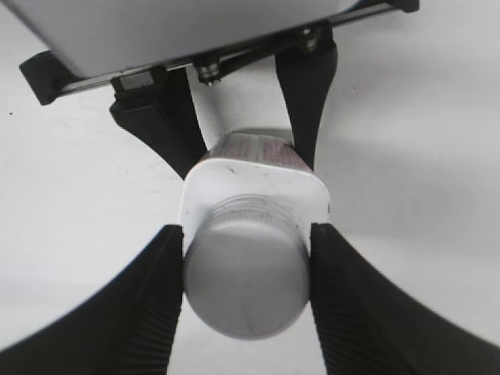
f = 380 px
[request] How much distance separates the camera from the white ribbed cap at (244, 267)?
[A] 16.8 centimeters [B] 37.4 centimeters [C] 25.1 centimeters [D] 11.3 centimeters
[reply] [D]
